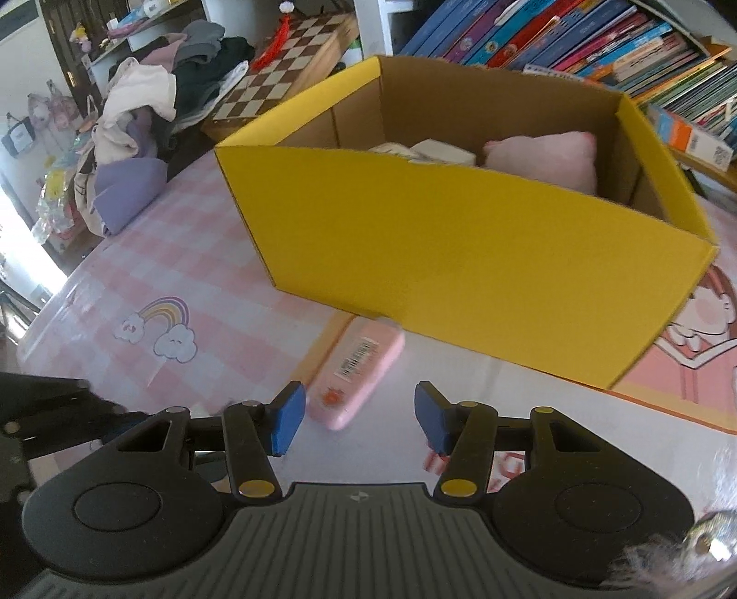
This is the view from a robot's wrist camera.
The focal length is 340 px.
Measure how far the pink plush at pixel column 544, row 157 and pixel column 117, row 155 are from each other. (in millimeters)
540 millimetres
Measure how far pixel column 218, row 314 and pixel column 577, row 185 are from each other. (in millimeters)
282 millimetres
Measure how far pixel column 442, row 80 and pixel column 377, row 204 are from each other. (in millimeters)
213 millimetres
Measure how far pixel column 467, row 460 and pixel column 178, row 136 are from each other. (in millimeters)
554 millimetres
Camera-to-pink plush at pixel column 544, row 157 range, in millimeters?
207 millimetres
